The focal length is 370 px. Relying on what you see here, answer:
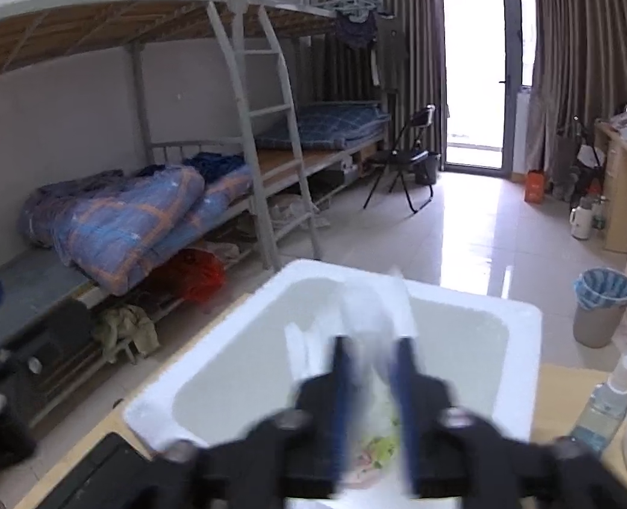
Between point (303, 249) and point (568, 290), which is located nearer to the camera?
point (568, 290)

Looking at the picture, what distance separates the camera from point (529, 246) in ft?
6.539

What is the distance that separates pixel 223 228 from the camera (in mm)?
2385

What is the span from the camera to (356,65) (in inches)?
131.12

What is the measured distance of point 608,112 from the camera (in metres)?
2.213

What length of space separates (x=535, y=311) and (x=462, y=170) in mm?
3581

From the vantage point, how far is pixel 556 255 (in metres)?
1.858

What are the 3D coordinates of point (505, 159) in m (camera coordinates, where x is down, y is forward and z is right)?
(-0.929, 3.106, 1.814)

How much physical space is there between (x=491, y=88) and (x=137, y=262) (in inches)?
128.39

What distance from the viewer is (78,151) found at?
1.865 m

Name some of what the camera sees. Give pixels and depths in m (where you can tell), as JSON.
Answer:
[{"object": "small clear bottle", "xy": [605, 403]}, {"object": "box", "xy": [491, 307], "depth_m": 0.199}, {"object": "green-patterned packet", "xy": [380, 445]}, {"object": "blurred white cloth", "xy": [371, 313]}]

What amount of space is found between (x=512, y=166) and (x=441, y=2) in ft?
5.763

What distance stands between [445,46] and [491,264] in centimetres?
226.8

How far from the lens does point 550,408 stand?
283 mm

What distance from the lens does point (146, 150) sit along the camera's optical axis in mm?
2284

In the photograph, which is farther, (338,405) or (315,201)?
(315,201)

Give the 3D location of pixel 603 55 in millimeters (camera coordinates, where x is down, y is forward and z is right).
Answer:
(-1723, 2042, 2355)

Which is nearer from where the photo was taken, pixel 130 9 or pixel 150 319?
pixel 130 9
